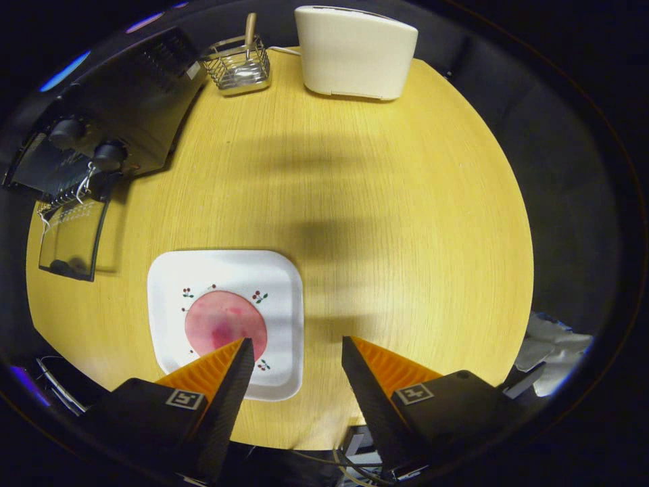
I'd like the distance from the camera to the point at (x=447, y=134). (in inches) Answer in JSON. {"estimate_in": 8.3}
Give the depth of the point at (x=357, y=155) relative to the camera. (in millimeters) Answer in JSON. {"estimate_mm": 206}
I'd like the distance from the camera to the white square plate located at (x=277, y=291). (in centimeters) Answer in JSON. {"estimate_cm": 18.6}
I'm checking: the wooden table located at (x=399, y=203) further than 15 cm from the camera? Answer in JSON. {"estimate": true}
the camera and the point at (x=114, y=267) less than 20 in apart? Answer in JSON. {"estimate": true}
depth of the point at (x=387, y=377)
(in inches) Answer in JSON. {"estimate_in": 3.3}
